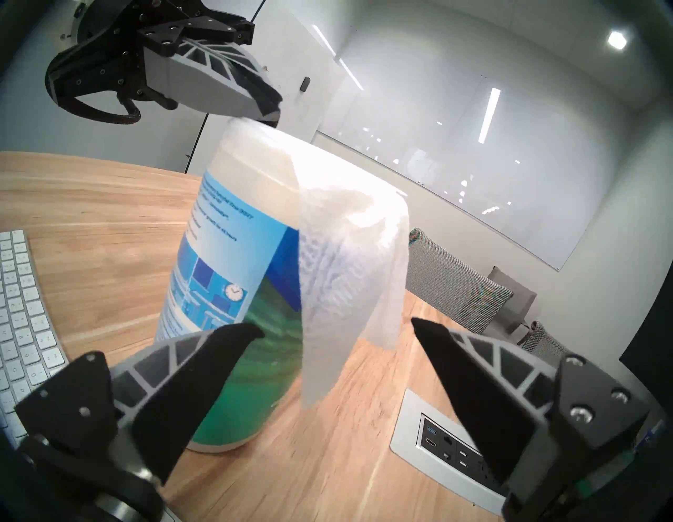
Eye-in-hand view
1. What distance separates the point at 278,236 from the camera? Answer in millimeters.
Roughly 102 mm
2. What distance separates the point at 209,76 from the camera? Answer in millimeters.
Roughly 108 mm
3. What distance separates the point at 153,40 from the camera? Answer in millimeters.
Roughly 98 mm
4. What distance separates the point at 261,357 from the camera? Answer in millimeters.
Roughly 129 mm
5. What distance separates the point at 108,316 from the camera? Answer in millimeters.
Roughly 212 mm
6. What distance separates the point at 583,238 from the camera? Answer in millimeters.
Roughly 1840 mm
